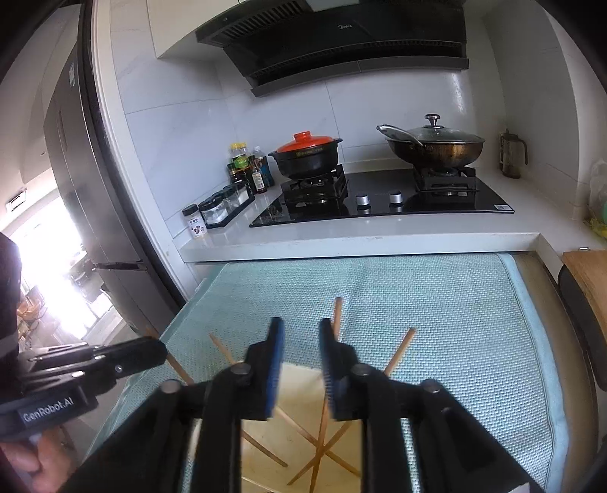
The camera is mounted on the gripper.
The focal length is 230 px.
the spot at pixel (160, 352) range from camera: 12.4 centimetres
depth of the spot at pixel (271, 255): 58.5 centimetres
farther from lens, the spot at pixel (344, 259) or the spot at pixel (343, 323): the spot at pixel (344, 259)
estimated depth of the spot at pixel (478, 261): 38.4 centimetres
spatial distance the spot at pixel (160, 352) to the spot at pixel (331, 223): 50.2 centimetres
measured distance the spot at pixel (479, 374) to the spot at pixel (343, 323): 24.1 centimetres
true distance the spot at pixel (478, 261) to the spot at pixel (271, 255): 49.0 centimetres
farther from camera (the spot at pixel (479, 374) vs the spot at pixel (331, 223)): the spot at pixel (331, 223)
